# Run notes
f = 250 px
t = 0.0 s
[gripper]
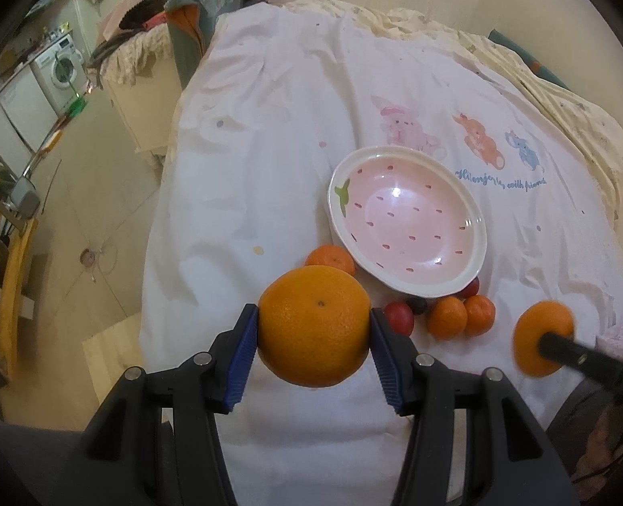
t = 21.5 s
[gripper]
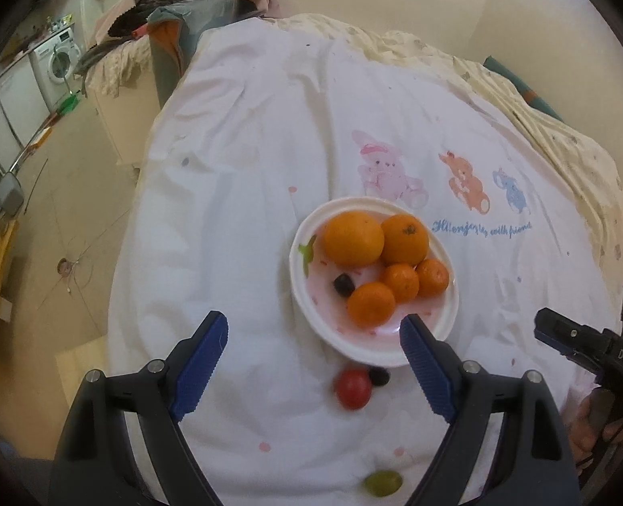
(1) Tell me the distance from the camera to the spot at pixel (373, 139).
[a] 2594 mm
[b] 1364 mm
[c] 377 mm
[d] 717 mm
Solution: c
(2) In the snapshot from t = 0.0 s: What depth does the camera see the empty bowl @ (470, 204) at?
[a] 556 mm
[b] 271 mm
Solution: b
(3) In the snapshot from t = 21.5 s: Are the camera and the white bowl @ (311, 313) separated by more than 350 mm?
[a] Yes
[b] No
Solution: b
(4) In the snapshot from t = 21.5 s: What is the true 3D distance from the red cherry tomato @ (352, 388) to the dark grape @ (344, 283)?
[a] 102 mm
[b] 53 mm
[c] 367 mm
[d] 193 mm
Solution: a
